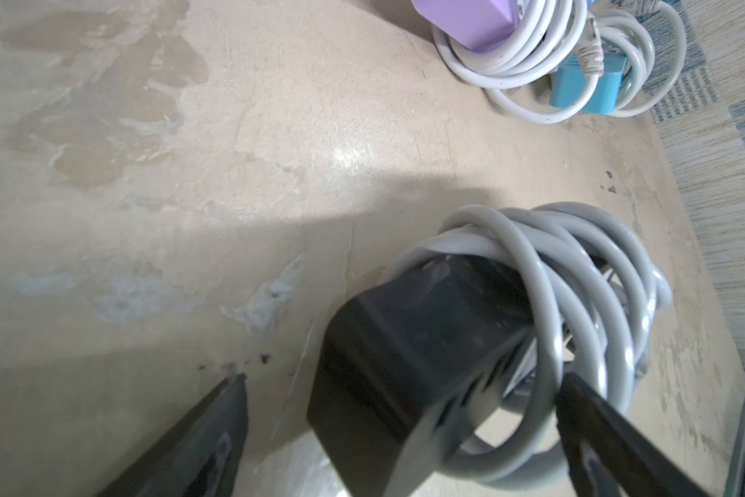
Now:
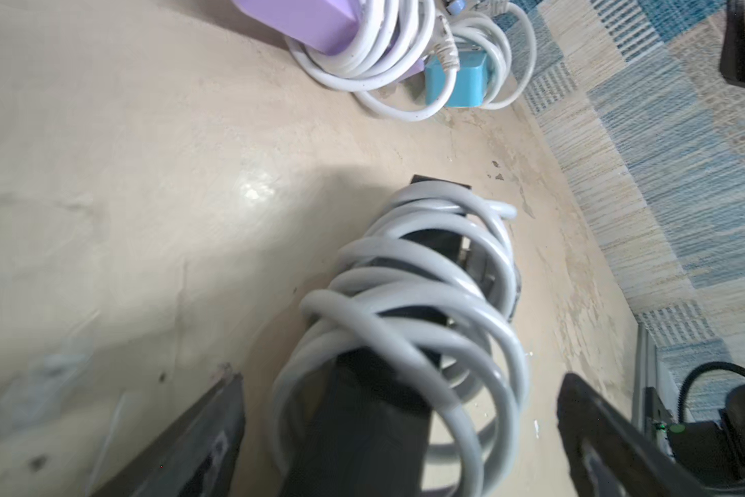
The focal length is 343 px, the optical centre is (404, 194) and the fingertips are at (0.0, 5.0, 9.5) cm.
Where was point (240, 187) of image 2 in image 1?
[392, 169]
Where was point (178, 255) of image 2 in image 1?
[349, 220]
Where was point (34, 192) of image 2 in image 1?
[265, 154]
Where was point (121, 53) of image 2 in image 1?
[318, 42]
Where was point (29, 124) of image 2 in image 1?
[263, 99]
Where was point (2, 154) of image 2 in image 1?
[248, 122]
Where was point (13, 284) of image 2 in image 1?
[253, 223]
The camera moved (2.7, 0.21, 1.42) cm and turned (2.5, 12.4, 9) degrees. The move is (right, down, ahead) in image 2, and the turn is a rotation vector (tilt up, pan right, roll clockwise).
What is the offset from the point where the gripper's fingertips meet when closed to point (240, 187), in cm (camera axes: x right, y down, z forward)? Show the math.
Match in image 1: (392, 169)
Lens distortion: small
With the camera's turn undone = (392, 169) rotated by (-2.5, -12.4, -9) degrees = (314, 192)
Disparity in x = 314 − 240 = 74 px
Pixels from centre = 314 − 404 = -90 px
Depth = (focal length × move right − pixels from centre × move ahead) ÷ disparity = (343 × 2.7 − (-90) × 1.42) ÷ 74 = (926.1 − (-127.8)) ÷ 74 = 1053.9 ÷ 74 = 14.2 cm
Right of the camera = (x − centre x) × depth ÷ focal length = (240 − 404) × 14.2 ÷ 343 = -6.8 cm
Down from the camera = (y − centre y) × depth ÷ focal length = (187 − 194) × 14.2 ÷ 343 = -0.3 cm
From the fingertips = (right, down, depth) − fingertips = (-6.8, -0.3, 14.2) − (0.0, 5.0, 9.5) = (-6.8, -5.3, 4.7) cm
Would the fingertips close on that exact spot? no
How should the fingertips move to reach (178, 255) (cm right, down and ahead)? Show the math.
Match in image 1: (349, 220)
Lens distortion: small
With the camera's turn undone = (349, 220) rotated by (-2.5, -12.4, -9) degrees = (275, 252)
Disparity in x = 275 − 178 = 97 px
Pixels from centre = 275 − 404 = -129 px
Depth = (focal length × move right − pixels from centre × move ahead) ÷ disparity = (343 × 2.7 − (-129) × 1.42) ÷ 97 = (926.1 − (-183.18)) ÷ 97 = 1109.28 ÷ 97 = 11.4 cm
Right of the camera = (x − centre x) × depth ÷ focal length = (178 − 404) × 11.4 ÷ 343 = -7.5 cm
Down from the camera = (y − centre y) × depth ÷ focal length = (255 − 194) × 11.4 ÷ 343 = 2.0 cm
From the fingertips = (right, down, depth) − fingertips = (-7.5, 2.0, 11.4) − (0.0, 5.0, 9.5) = (-7.5, -3.0, 1.9) cm
Would the fingertips close on that exact spot? no
